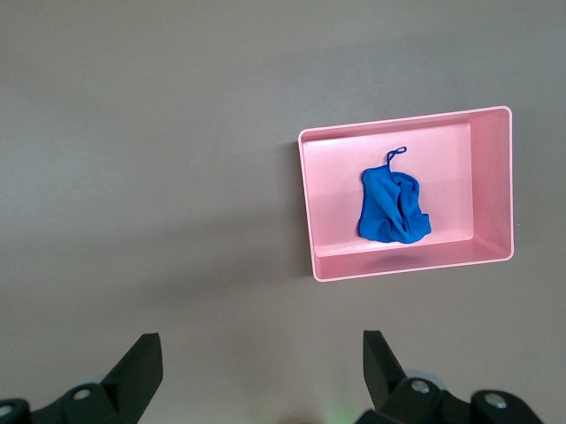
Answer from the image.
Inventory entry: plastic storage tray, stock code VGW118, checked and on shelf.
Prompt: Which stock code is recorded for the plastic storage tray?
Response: The recorded stock code is VGW118.

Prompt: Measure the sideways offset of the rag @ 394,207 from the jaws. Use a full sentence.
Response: The side-to-side move that centers the gripper on the rag @ 394,207 is 195 mm to the right.

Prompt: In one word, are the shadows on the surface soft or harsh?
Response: Soft

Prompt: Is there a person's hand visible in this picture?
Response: No, there isn't.

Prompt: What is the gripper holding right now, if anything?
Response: The gripper isn't holding anything.

